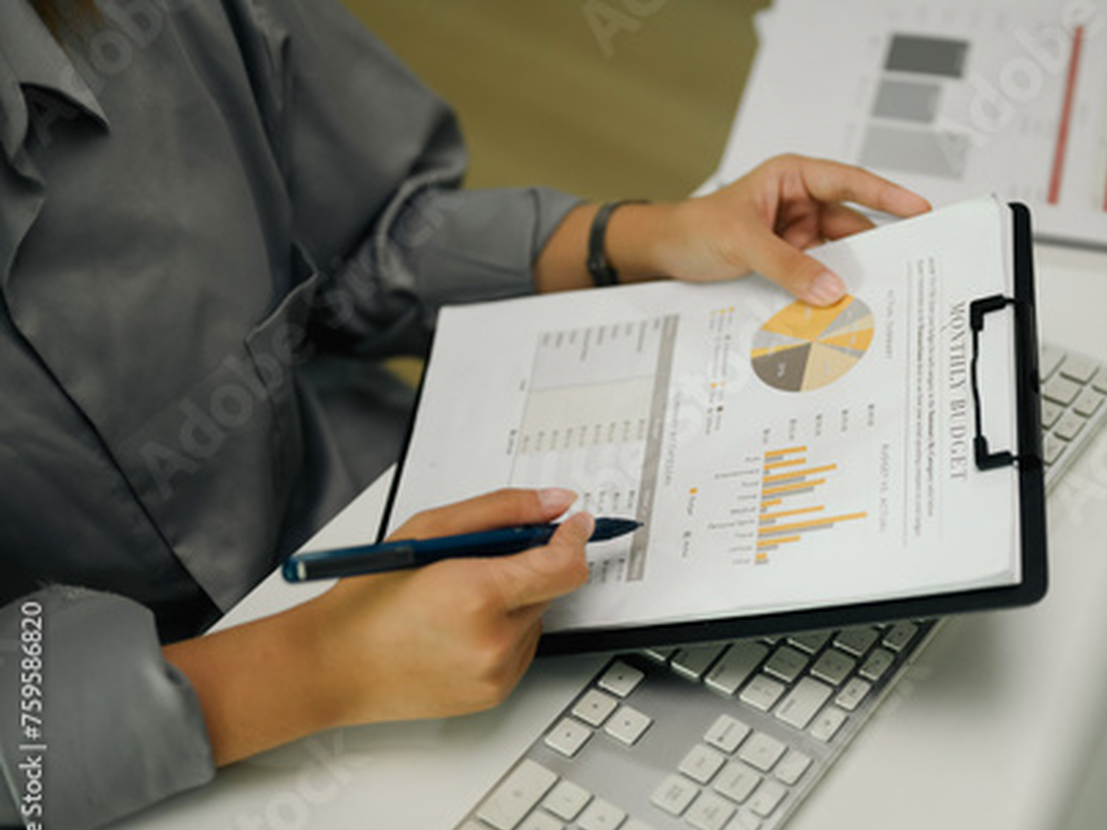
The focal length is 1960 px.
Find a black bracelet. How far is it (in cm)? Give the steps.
Pixel: (598, 250)
Opposite edges: (598, 283), (606, 204)
Size in pixels = √((606 - 598)² + (283 - 204)²) = 79 px
True size ≈ 4.6 cm
Distance = focal length · true size / size in pixels = 1960 · 4.6 / 79 = 114.1 cm
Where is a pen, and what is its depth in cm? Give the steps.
Pixel: (434, 549)
Opposite edges: (280, 571), (639, 524)
Size in pixels = √((639 - 280)² + (571 - 524)²) = 362 px
True size ≈ 15.7 cm
Distance = focal length · true size / size in pixels = 1960 · 15.7 / 362 = 85.0 cm
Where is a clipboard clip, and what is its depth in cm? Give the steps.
Pixel: (976, 382)
Opposite edges: (982, 299), (987, 469)
Size in pixels = √((987 - 982)² + (469 - 299)²) = 170 px
True size ≈ 7.5 cm
Distance = focal length · true size / size in pixels = 1960 · 7.5 / 170 = 86.5 cm
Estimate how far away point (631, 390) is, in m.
0.978
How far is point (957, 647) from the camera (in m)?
0.915
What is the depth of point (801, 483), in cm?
90.0
